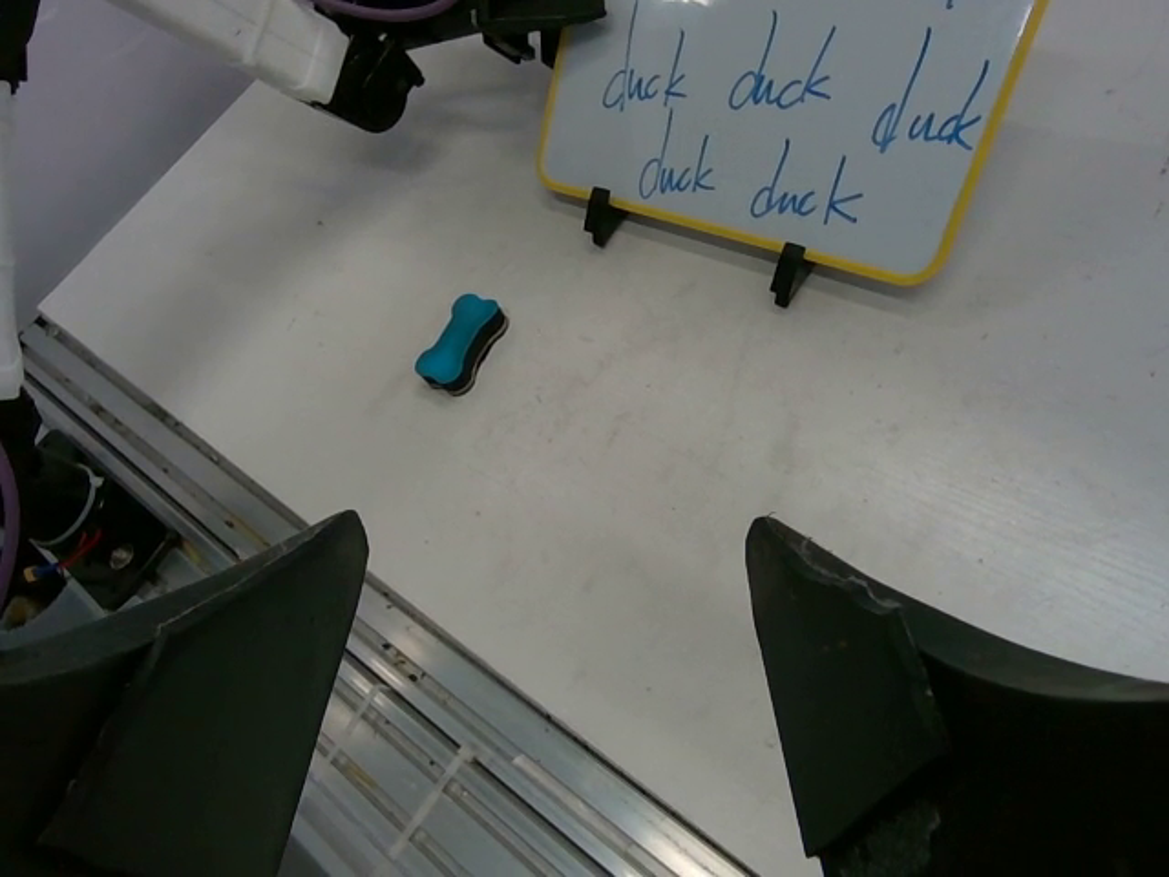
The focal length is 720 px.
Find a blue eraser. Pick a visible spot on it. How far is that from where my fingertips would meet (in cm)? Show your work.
Where the fingertips would meet: at (554, 529), depth ≈ 14.9 cm
Blue eraser: at (448, 366), depth ≈ 49.2 cm
Ahead = object depth - fingertip depth = 49.2 - 14.9 = 34.3 cm
Right of the fingertips ≈ -8.7 cm
Down from the fingertips ≈ -7.4 cm
Total distance = sqrt(ahead^2 + right^2 + down^2) = sqrt(34.3^2 + (-8.7)^2 + (-7.4)^2) = 36.2 cm
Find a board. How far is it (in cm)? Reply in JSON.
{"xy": [826, 126], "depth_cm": 42.0}
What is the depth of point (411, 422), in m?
0.51
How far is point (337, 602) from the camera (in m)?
0.13
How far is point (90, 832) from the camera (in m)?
0.07
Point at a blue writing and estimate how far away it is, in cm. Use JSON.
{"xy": [753, 90], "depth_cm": 44.1}
